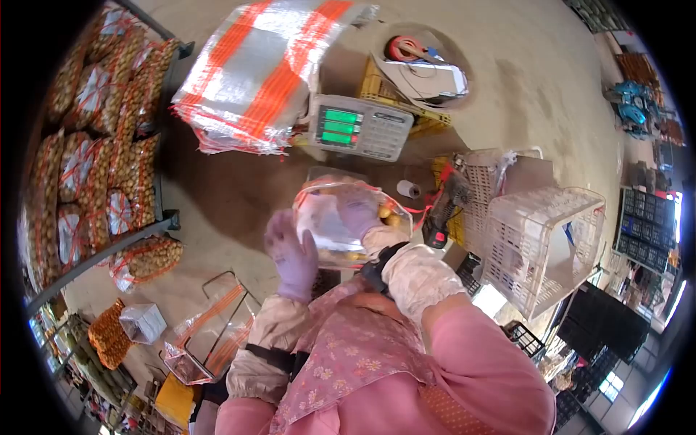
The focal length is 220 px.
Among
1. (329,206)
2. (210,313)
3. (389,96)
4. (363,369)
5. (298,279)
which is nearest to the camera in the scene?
(363,369)

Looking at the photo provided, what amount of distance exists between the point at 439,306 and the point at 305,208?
37.8cm

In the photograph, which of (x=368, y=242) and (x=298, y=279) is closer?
(x=298, y=279)

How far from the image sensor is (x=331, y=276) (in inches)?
41.81

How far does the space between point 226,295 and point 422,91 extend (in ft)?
4.506

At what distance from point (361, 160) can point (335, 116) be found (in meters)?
0.679

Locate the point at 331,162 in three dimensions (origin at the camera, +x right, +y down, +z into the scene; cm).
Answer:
(-14.8, -37.9, 119.7)

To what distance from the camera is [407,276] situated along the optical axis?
358 millimetres

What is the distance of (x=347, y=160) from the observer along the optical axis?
1.167m

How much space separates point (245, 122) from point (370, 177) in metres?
0.779

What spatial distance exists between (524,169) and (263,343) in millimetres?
1188

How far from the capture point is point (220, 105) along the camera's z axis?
1.587 feet

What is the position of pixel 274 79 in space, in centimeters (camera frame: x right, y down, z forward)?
(-25.8, -46.6, 53.4)

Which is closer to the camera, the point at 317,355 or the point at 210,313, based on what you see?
the point at 317,355

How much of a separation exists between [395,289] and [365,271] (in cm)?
7.9

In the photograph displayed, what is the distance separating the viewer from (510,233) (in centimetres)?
59.8

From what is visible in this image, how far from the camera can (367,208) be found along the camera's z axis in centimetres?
50.1

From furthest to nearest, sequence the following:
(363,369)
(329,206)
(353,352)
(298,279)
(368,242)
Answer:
(329,206) > (368,242) > (298,279) > (353,352) > (363,369)

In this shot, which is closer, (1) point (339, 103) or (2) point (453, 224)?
(1) point (339, 103)

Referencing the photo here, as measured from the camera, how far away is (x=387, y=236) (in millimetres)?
438

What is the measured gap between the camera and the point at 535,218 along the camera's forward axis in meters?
0.487

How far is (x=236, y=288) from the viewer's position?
1.177 meters

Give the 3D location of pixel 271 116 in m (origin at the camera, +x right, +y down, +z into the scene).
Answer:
(-0.247, -0.327, 0.543)
